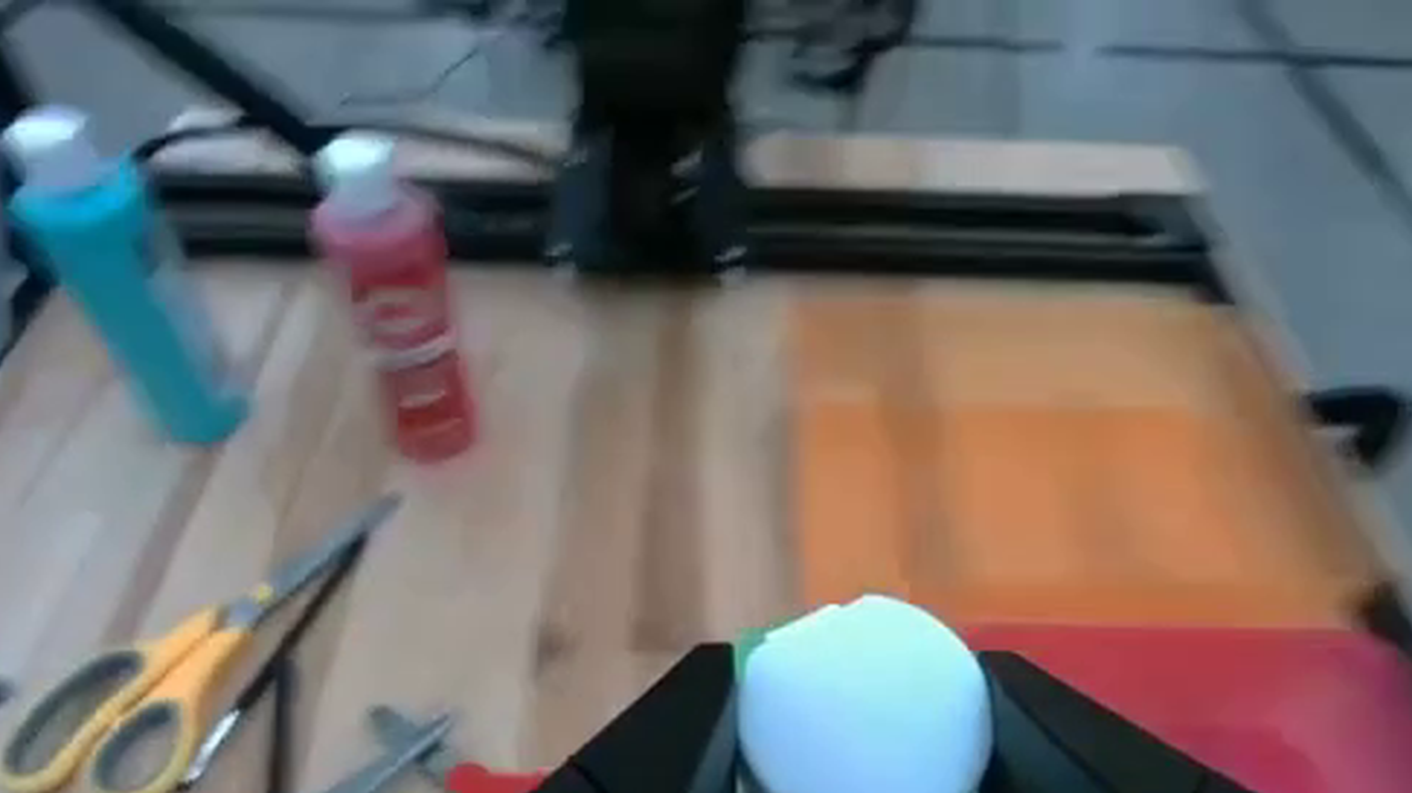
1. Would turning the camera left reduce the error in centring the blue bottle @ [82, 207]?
yes
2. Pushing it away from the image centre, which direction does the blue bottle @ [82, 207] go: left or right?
left
